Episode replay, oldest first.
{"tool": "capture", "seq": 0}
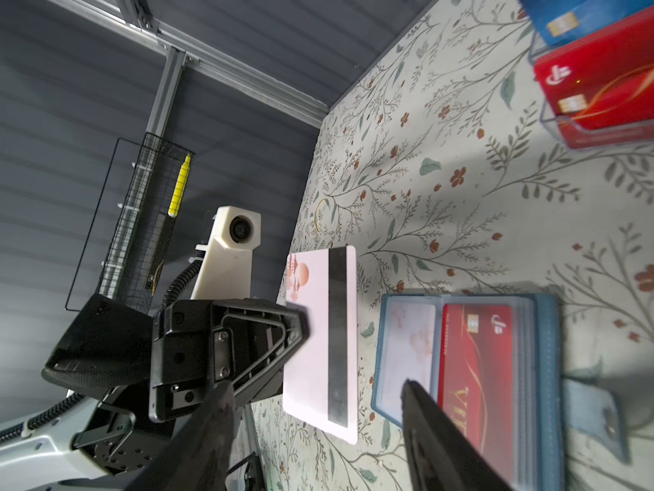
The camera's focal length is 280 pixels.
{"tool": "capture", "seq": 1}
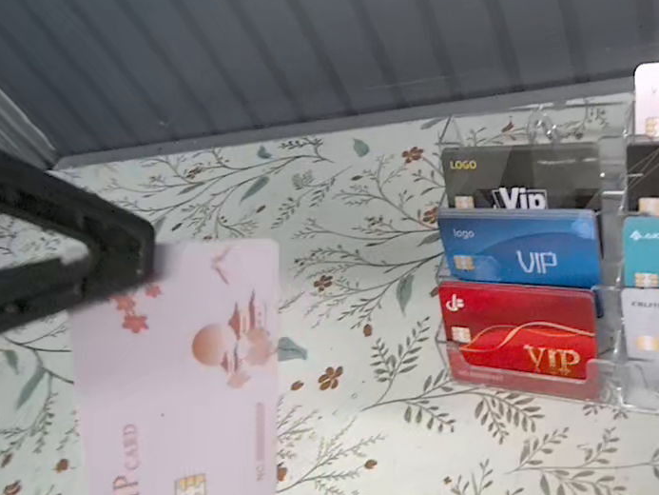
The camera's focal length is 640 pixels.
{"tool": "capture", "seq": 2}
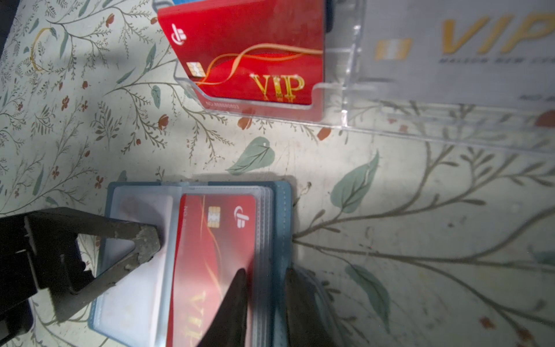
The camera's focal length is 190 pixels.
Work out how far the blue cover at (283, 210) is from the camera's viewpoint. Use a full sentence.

The blue cover at (283, 210) sits 4.2 in from the camera.

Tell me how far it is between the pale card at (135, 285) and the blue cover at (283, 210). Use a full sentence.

The direct distance between the pale card at (135, 285) and the blue cover at (283, 210) works out to 4.6 in.

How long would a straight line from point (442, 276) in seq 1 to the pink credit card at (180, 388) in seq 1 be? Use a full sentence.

The distance of point (442, 276) in seq 1 from the pink credit card at (180, 388) in seq 1 is about 7.1 in.

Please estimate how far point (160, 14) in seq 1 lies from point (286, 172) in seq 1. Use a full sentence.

Point (160, 14) in seq 1 and point (286, 172) in seq 1 are 7.4 in apart.

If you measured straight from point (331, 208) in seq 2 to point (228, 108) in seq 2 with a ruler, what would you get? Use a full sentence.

distance from point (331, 208) in seq 2 to point (228, 108) in seq 2 is roughly 3.4 in

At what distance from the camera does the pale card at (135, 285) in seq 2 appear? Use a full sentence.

Seen from the camera, the pale card at (135, 285) in seq 2 lies at a depth of 5.2 in.

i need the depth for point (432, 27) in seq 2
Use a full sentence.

From where the picture was taken, point (432, 27) in seq 2 is about 2.5 in away.

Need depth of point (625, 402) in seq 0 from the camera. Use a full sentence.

The depth of point (625, 402) in seq 0 is 5.0 in.

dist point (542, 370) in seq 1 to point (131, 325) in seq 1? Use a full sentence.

Taking depth into account, point (542, 370) in seq 1 and point (131, 325) in seq 1 are 8.1 in apart.

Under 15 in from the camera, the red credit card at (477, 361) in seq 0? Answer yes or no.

Yes

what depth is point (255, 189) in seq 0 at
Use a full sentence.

Point (255, 189) in seq 0 is at a depth of 28.5 in.

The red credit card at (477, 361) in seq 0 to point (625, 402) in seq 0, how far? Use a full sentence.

The estimated distance from point (625, 402) in seq 0 to the red credit card at (477, 361) in seq 0 is 2.5 in.

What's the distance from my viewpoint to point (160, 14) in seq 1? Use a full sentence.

Point (160, 14) in seq 1 sits 25.6 in from the camera.

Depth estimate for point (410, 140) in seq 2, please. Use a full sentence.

Point (410, 140) in seq 2 lies at roughly 3.6 in from the camera.

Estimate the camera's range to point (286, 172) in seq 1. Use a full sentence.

The camera sees point (286, 172) in seq 1 at a depth of 23.2 in.

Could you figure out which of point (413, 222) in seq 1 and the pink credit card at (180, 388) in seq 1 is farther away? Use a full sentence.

Comparing point (413, 222) in seq 1 with the pink credit card at (180, 388) in seq 1, the object at greater depth is point (413, 222) in seq 1.

